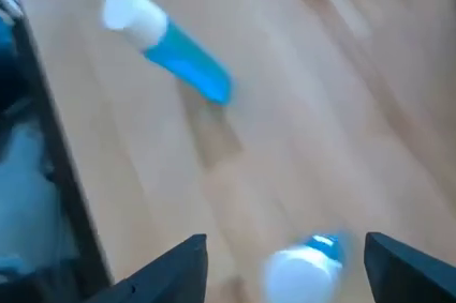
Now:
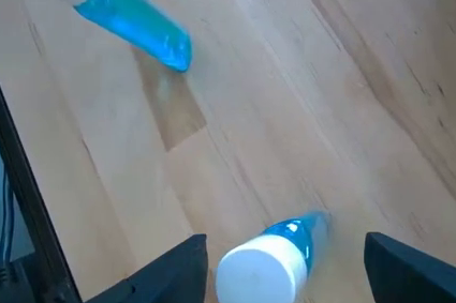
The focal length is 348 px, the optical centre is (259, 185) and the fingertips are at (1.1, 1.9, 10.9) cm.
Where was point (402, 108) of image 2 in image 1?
[417, 142]
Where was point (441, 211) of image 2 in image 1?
[452, 234]
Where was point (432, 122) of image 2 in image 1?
[444, 155]
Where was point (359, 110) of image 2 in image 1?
[378, 142]
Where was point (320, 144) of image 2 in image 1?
[343, 170]
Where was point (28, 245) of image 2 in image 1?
[76, 255]
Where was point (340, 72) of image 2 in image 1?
[362, 107]
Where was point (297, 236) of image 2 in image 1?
[326, 251]
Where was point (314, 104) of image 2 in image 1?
[339, 135]
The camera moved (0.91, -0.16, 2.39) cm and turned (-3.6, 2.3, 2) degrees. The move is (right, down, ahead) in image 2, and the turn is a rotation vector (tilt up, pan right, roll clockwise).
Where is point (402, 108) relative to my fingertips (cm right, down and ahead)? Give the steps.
In image 1: (417, 142)
Lens distortion: small
Corrected for the turn = (417, 142) rotated by (3.6, -2.3, -2) degrees = (400, 115)
Disparity in y = 115 − 108 = 7 px, too small to triangulate
Depth ≈ 16.5 cm
Right of the camera = (x − centre x) × depth ÷ focal length = (402 − 259) × 16.5 ÷ 348 = 6.8 cm
Down from the camera = (y − centre y) × depth ÷ focal length = (108 − 185) × 16.5 ÷ 348 = -3.7 cm
Offset = (right, down, depth) − fingertips = (6.8, -3.7, 16.5) − (1.1, 1.9, 10.9) = (5.7, -5.6, 5.6) cm
Between the fingers? no
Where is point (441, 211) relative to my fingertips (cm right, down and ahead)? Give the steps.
In image 1: (452, 234)
Lens distortion: small
Corrected for the turn = (452, 234) rotated by (3.6, -2.3, -2) degrees = (434, 205)
Disparity in x = 434 − 441 = -7 px, too small to triangulate
Depth ≈ 15.8 cm
Right of the camera = (x − centre x) × depth ÷ focal length = (441 − 259) × 15.8 ÷ 348 = 8.3 cm
Down from the camera = (y − centre y) × depth ÷ focal length = (211 − 185) × 15.8 ÷ 348 = 1.2 cm
Offset = (right, down, depth) − fingertips = (8.3, 1.2, 15.8) − (1.1, 1.9, 10.9) = (7.2, -0.7, 4.9) cm
Between the fingers? no
